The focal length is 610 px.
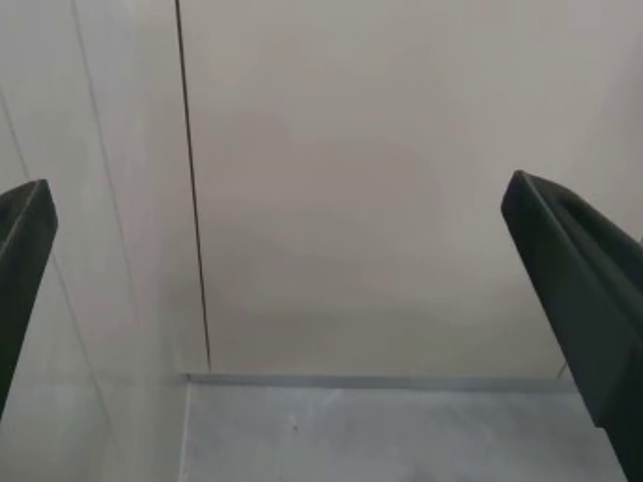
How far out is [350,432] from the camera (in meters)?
0.813

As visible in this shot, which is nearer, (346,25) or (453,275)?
(346,25)

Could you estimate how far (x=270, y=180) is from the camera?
1.913 ft

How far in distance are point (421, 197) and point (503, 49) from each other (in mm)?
163

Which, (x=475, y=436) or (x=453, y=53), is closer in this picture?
(x=453, y=53)

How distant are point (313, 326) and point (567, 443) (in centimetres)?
36.9

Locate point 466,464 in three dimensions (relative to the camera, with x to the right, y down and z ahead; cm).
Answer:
(17.8, 28.0, 80.4)

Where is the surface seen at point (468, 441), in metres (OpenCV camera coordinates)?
(0.185, 0.259, 0.825)

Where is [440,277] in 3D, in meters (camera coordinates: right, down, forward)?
(0.130, 0.040, 0.715)

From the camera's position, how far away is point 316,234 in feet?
2.112

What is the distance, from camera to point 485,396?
0.878m

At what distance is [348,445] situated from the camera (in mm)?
801

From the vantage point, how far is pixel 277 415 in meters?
0.815

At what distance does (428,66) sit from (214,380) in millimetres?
518

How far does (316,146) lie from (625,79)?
26.5cm

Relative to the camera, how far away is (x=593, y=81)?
548 millimetres

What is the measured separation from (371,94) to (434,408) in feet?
1.609

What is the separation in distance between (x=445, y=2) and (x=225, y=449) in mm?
576

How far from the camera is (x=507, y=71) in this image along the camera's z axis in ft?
1.742

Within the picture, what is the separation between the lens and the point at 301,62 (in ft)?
1.636

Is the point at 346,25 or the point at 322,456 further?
the point at 322,456
